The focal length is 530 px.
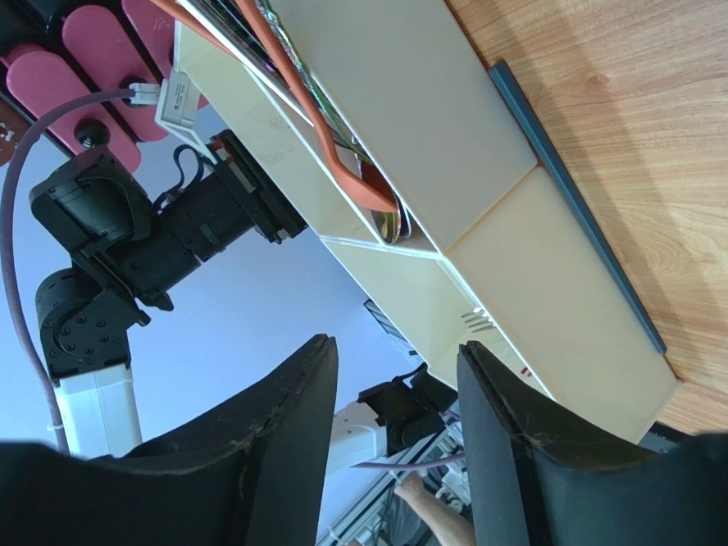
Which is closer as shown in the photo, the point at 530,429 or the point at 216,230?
the point at 530,429

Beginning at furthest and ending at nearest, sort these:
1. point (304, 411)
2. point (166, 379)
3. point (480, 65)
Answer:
point (166, 379), point (480, 65), point (304, 411)

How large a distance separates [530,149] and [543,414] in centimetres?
19.4

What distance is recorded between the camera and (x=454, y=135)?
23.4 centimetres

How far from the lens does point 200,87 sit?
1.300 feet

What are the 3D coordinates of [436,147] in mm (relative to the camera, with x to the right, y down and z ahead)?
(32, -55, 231)

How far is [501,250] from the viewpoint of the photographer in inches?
9.86

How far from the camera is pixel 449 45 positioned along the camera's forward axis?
22.9cm

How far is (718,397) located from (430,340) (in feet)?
0.83

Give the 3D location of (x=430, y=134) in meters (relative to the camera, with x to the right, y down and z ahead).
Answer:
(0.029, -0.060, 0.229)

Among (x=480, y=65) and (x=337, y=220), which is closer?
(x=480, y=65)

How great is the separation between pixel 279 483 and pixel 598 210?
0.730 ft

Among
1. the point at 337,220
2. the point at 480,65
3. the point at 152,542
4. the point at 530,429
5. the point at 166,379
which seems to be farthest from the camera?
the point at 166,379

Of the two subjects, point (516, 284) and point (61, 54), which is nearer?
point (516, 284)

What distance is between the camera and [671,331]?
0.909ft

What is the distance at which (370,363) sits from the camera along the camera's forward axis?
3.379 feet

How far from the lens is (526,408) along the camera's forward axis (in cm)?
8.7

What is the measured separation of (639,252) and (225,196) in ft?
1.04

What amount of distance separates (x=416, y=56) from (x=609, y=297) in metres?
0.17

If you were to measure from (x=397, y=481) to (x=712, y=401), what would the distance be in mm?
861

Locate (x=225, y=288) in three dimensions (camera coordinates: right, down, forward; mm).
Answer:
(-234, 26, 914)

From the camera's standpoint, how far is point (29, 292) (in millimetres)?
819

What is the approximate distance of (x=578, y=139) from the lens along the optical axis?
22.9cm
